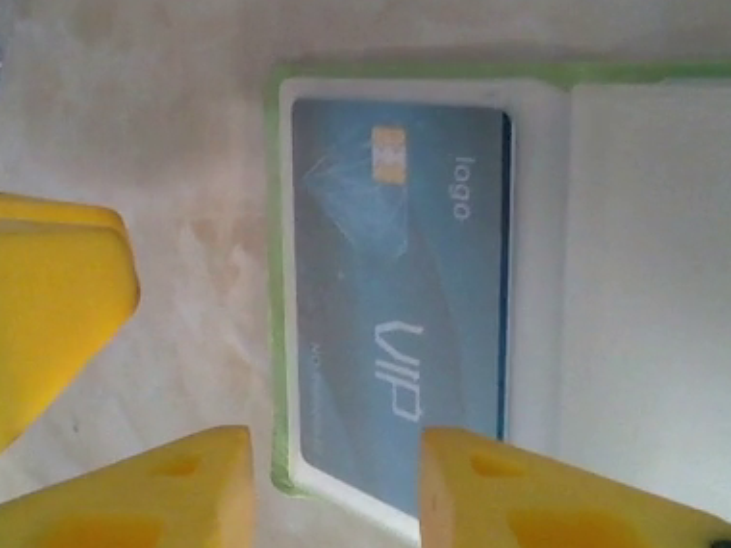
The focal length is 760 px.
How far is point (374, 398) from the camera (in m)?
0.161
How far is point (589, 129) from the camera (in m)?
0.130
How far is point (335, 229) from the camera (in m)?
0.164
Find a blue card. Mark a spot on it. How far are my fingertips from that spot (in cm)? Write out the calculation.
Where the fingertips would meet: at (338, 465), depth ~ 9.3 cm
Blue card: at (403, 191), depth ~ 15.0 cm
Forward = object depth - fingertip depth = 15.0 - 9.3 = 5.7 cm
Right of the fingertips ~ 1.3 cm
Down from the fingertips ~ -3.3 cm
Straight-line distance = sqrt(forward**2 + right**2 + down**2) = sqrt(5.7**2 + 1.3**2 + (-3.3)**2) = 6.7 cm
